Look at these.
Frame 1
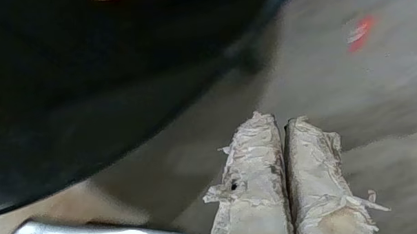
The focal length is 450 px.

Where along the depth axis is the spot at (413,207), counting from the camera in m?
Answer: The spot at (413,207) sits 0.662m from the camera.
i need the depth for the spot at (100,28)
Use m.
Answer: The distance from the camera to the spot at (100,28) is 0.417m.
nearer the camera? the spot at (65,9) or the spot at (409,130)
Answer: Looking at the spot at (65,9) and the spot at (409,130), what sits nearer the lens is the spot at (65,9).
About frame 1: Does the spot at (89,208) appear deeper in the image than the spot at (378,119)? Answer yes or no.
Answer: yes
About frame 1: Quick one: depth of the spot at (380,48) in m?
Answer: Measured from the camera, the spot at (380,48) is 0.759m away.
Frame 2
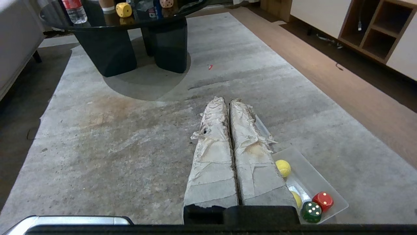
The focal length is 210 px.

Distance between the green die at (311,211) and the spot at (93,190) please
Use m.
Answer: A straight line from the green die at (311,211) to the spot at (93,190) would be 0.788m long.
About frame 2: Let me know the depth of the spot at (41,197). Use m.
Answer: In camera coordinates, the spot at (41,197) has a depth of 0.798m.
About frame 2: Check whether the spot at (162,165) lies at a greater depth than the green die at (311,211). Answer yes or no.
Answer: yes
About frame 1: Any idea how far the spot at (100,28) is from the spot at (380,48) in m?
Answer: Measured point to point, the spot at (100,28) and the spot at (380,48) are 0.523m apart.
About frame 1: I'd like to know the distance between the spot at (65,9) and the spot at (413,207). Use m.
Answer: A string stretched from the spot at (65,9) to the spot at (413,207) would measure 0.562m.
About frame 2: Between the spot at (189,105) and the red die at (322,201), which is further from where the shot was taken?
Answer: Depth comparison of the red die at (322,201) and the spot at (189,105): the farther is the spot at (189,105).
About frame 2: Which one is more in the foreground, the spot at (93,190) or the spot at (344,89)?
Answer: Of the spot at (93,190) and the spot at (344,89), the lower depth value goes to the spot at (93,190).
